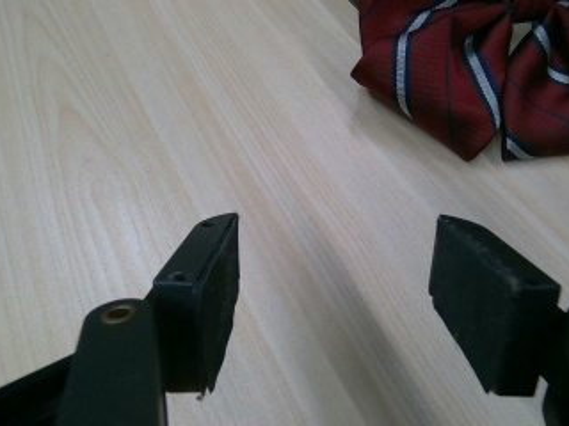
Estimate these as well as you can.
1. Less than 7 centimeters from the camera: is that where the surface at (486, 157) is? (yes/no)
no
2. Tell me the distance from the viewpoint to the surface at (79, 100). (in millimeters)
roughly 206 millimeters
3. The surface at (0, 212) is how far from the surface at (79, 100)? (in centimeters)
roughly 6.7 centimeters
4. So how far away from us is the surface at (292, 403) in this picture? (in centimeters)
roughly 13.9 centimeters
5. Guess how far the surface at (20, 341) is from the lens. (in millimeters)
roughly 161 millimeters
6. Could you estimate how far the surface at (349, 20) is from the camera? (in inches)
roughly 7.9 inches
